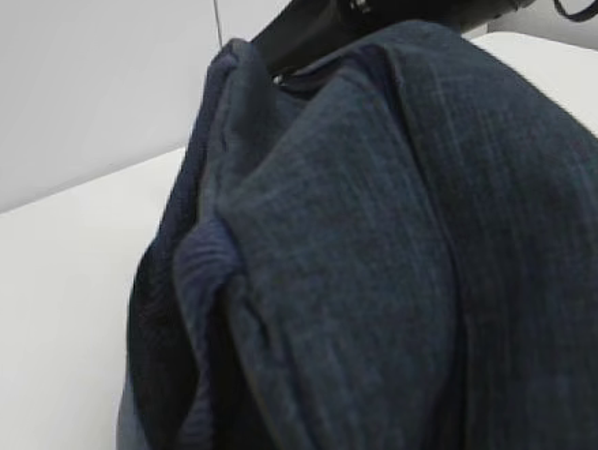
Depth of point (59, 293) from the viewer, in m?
0.416 m

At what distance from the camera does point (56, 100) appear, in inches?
19.9 in

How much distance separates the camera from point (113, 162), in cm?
55.6 cm

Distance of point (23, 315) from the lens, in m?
0.401 m

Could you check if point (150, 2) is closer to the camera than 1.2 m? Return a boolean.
True

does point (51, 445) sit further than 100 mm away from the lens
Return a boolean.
True

